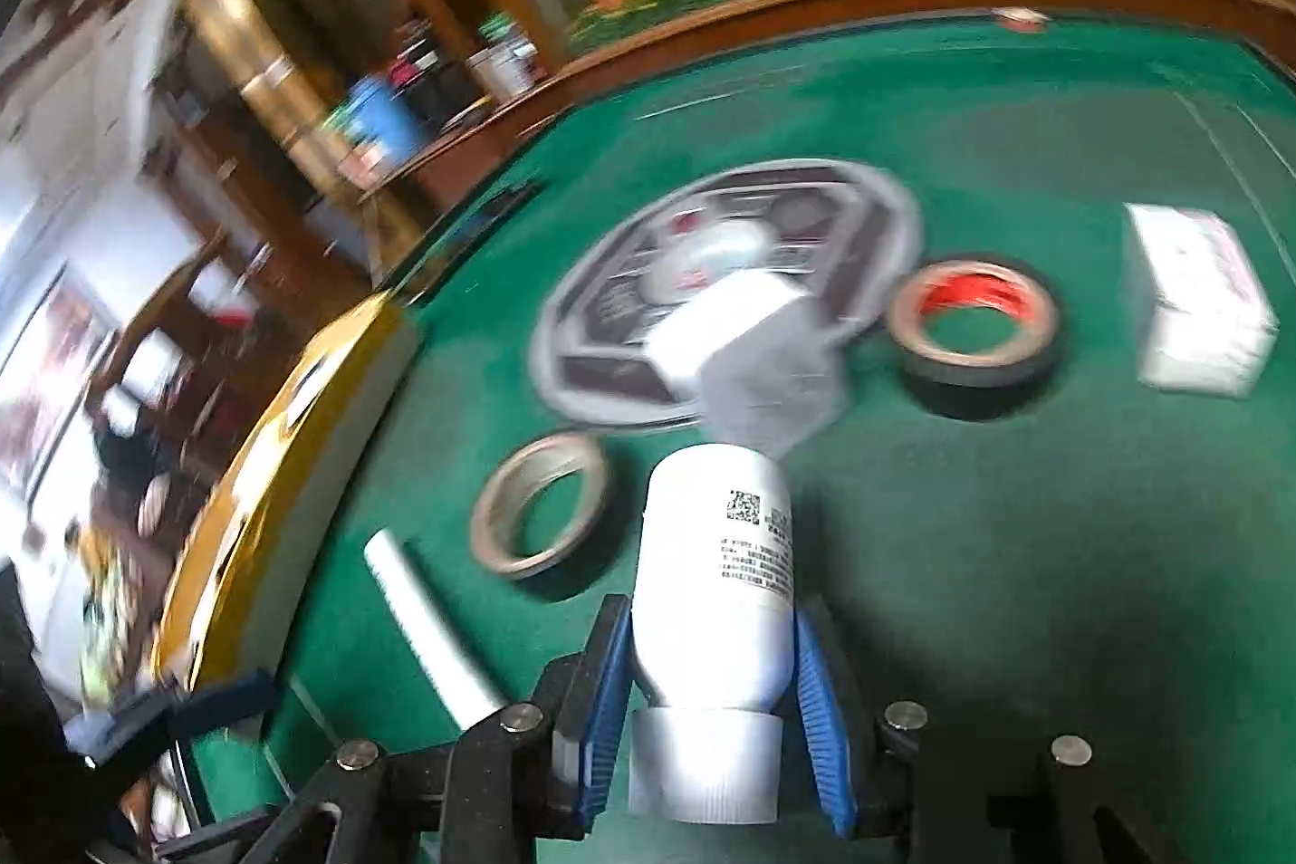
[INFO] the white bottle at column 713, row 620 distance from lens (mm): 102
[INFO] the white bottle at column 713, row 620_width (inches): 1.2
